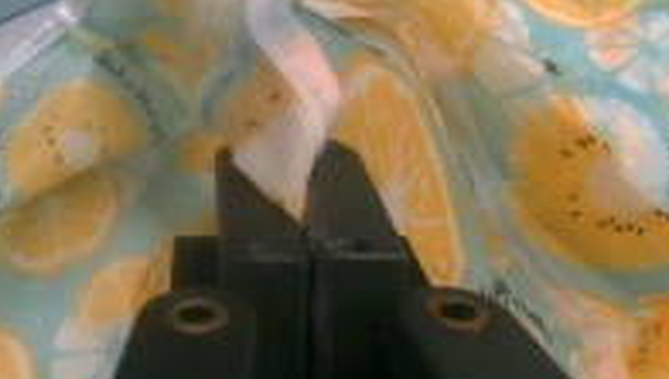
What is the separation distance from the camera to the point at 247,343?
2.71 inches

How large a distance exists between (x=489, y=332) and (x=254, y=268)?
0.025 m

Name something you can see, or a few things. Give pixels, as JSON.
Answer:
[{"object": "orange-print bag", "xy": [585, 83]}]

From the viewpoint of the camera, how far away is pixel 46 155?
21.1cm

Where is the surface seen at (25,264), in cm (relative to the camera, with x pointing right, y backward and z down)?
(-9.8, -22.4, 2.4)

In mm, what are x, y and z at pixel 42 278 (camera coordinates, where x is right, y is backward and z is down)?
(-93, -225, 28)

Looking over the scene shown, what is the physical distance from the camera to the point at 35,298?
22.3 centimetres

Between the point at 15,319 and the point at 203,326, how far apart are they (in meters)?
0.173

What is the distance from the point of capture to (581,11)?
30.3cm

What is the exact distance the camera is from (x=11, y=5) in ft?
0.917

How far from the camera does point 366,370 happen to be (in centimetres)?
8.2

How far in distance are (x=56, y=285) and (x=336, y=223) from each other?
16.7 centimetres

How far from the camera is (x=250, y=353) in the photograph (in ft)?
0.222

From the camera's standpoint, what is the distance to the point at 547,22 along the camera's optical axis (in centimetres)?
29.9
